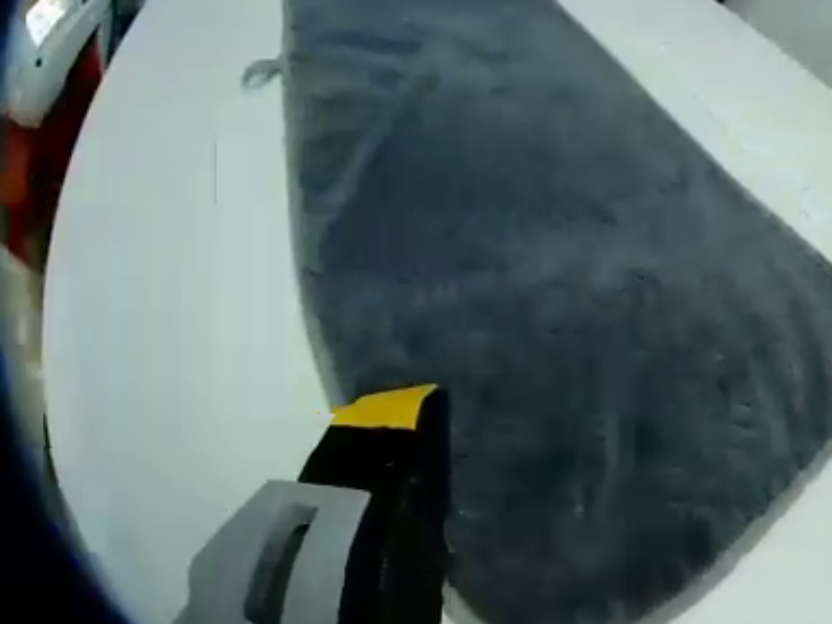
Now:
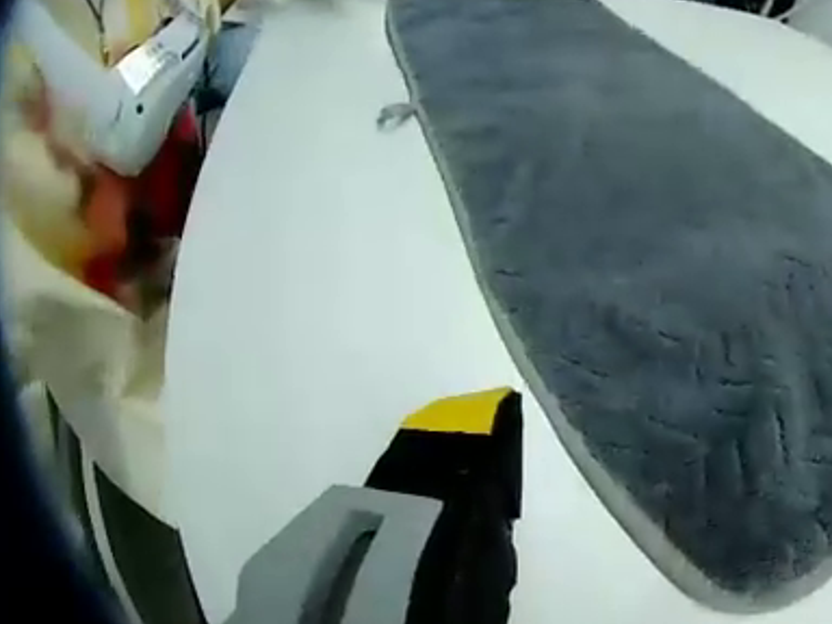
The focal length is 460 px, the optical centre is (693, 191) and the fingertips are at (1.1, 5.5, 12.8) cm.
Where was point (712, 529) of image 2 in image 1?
[501, 584]
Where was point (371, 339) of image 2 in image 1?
[192, 336]
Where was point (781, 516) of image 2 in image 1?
[574, 578]
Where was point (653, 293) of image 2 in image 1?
[473, 308]
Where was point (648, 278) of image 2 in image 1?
[472, 289]
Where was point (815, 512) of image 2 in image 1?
[613, 576]
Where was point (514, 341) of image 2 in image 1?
[323, 354]
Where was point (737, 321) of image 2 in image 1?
[566, 349]
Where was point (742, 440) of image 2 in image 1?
[546, 489]
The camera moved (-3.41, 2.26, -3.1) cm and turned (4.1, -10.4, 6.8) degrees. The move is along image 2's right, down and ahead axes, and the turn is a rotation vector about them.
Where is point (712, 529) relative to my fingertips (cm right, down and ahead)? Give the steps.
Same point in image 1: (501, 584)
Lens distortion: too large to triangulate
Depth ≈ 12.4 cm
Right of the camera ≈ 0.6 cm
Down from the camera ≈ 11.4 cm
Offset = (right, down, depth) - fingertips = (0.6, 11.4, 12.4) - (1.1, 5.5, 12.8) = (-0.5, 5.9, -0.4) cm
Would closing now pinch that exact spot? no
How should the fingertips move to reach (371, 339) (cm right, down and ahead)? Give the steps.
Same point in image 1: (192, 336)
Lens distortion: too large to triangulate
Depth ≈ 14.2 cm
Right of the camera ≈ -12.8 cm
Down from the camera ≈ 5.9 cm
Offset = (right, down, depth) - fingertips = (-12.8, 5.9, 14.2) - (1.1, 5.5, 12.8) = (-13.9, 0.4, 1.4) cm
Would closing now pinch that exact spot? no
